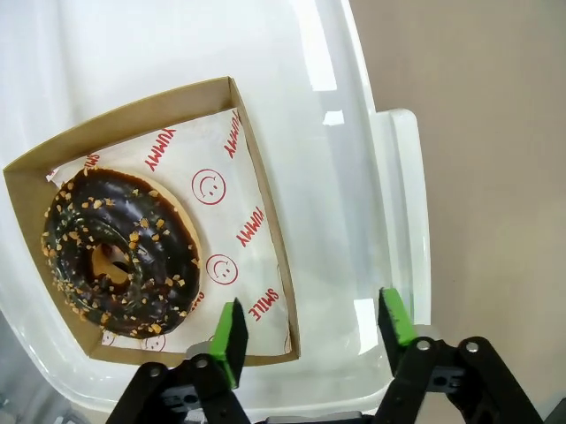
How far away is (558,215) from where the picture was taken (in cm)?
15.2

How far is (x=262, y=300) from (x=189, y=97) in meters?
0.11

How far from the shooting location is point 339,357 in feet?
0.58

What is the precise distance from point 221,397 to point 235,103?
0.378 ft

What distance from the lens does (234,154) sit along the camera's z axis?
0.477ft

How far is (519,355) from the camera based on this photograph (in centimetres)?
19.1

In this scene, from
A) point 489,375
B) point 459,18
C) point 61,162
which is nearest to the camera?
point 489,375

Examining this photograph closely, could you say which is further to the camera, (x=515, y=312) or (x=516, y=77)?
(x=515, y=312)

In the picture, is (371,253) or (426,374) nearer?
(426,374)

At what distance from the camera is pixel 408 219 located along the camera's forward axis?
13.1 centimetres

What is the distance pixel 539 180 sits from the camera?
0.15 metres

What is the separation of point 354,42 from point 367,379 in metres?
0.18

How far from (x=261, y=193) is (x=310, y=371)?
4.53 inches

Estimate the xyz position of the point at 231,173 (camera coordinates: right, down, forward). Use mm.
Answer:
(-24, -20, 149)

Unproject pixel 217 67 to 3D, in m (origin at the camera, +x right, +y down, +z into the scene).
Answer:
(-0.029, -0.068, 0.134)

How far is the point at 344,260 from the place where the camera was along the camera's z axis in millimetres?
159

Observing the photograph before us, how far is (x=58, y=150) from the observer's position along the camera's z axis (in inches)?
5.20

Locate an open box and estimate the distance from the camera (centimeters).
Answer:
(263, 230), 15.6 centimeters
